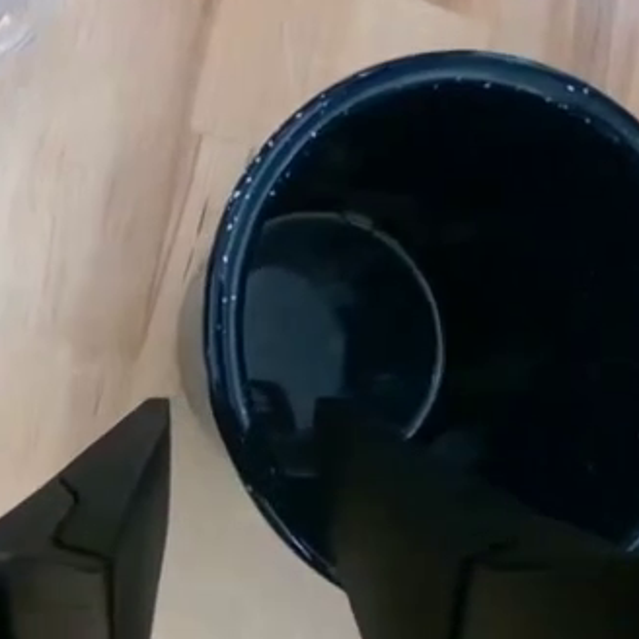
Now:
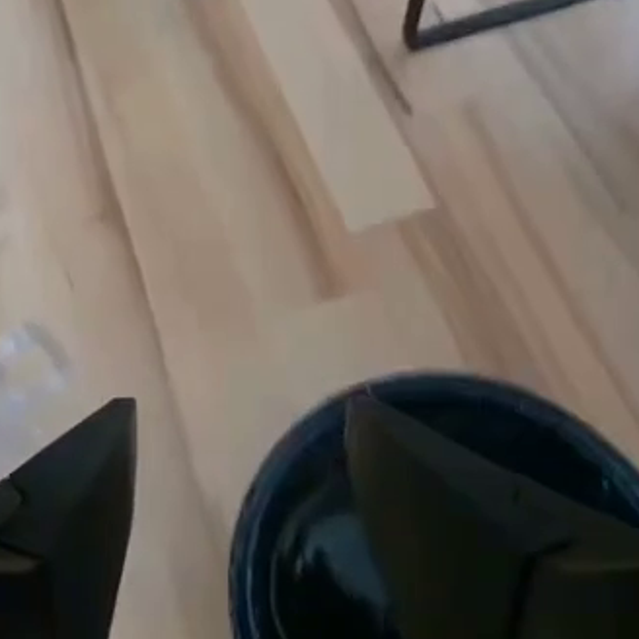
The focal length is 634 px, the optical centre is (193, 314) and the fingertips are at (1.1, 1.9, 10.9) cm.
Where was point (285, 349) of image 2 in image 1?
[361, 27]
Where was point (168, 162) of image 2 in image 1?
out of view
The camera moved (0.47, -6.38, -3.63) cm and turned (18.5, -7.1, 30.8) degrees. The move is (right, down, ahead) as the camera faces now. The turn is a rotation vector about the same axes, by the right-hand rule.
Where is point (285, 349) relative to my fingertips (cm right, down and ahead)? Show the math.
Same point in image 1: (361, 27)
Lens distortion: small
With the camera's turn undone = (361, 27) rotated by (-18.5, 7.1, -30.8) degrees = (314, 176)
Disparity in y = 176 − 349 = -173 px
Pixels from centre = 176 − 314 = -138 px
Depth = (focal length × move down − pixels from centre × move ahead) / disparity = (634 × (-6.38) − (-138) × (-3.63)) / (-173) = (-4044.92 − 500.94) / (-173) = -4545.86 / (-173) = 26.3 cm
Right of the camera = (x − centre x) × depth / focal length = (285 − 193) × 26.3 / 634 = 3.8 cm
Down from the camera = (y − centre y) × depth / focal length = (349 − 314) × 26.3 / 634 = 1.5 cm
Offset = (right, down, depth) − fingertips = (3.8, 1.5, 26.3) − (1.1, 1.9, 10.9) = (2.7, -0.4, 15.4) cm
Would the fingertips close on that exact spot? no
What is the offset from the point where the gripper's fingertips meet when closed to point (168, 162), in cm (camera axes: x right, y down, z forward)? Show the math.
Same point in image 1: out of view, so can't triangulate
Estimated depth ≈ 30.3 cm
Right of the camera = (x − centre x) × depth / focal length = (168 − 193) × 30.3 / 634 = -1.2 cm
Down from the camera = (y − centre y) × depth / focal length = (162 − 314) × 30.3 / 634 = -7.3 cm
Offset = (right, down, depth) − fingertips = (-1.2, -7.3, 30.3) − (1.1, 1.9, 10.9) = (-2.3, -9.2, 19.4) cm
Would the fingertips close on that exact spot? no
